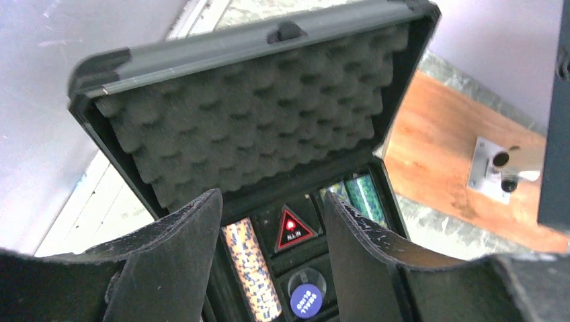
Question: Okay, the surface at (445, 190) versus the surface at (257, 255): which one's closer to the camera? Tell me briefly.
Answer: Pretty sure it's the surface at (257, 255).

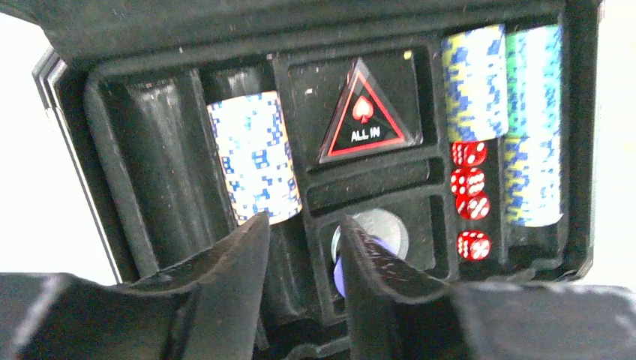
Question: Okay, the surface at (454, 155) versus the surface at (190, 205): which one's closer to the camera? Tell me briefly.
Answer: Pretty sure it's the surface at (190, 205).

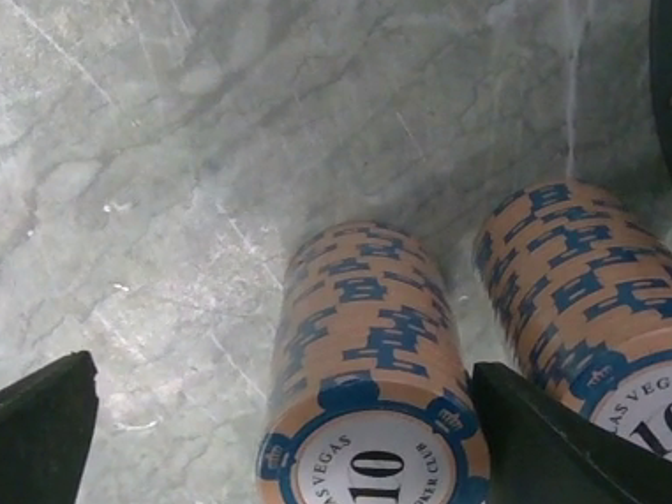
Question: Okay, the surface at (4, 244) versus the surface at (279, 425): which one's closer to the camera? Tell me briefly.
Answer: Pretty sure it's the surface at (279, 425).

